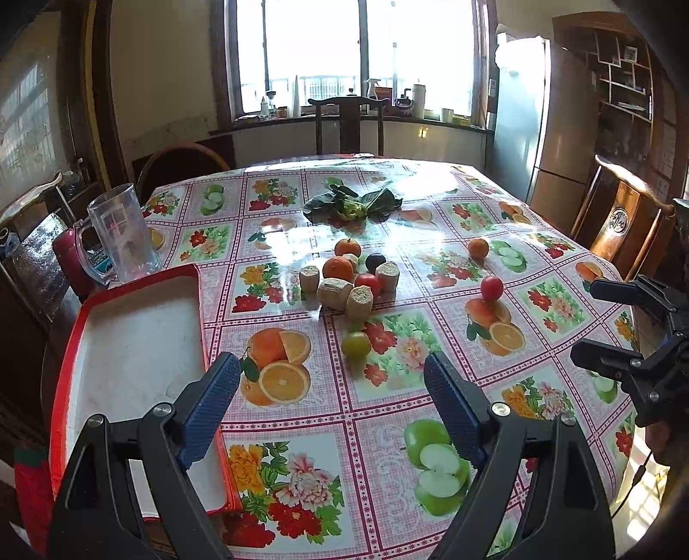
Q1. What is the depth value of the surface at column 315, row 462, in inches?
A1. 6.6 inches

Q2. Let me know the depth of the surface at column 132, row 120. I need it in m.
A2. 1.152 metres

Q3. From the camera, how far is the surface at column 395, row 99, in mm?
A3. 1399 millimetres

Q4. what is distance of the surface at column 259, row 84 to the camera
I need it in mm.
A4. 1359 millimetres

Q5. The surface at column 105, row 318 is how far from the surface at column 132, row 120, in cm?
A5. 176.6 centimetres

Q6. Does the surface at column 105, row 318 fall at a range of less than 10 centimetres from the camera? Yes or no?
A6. no

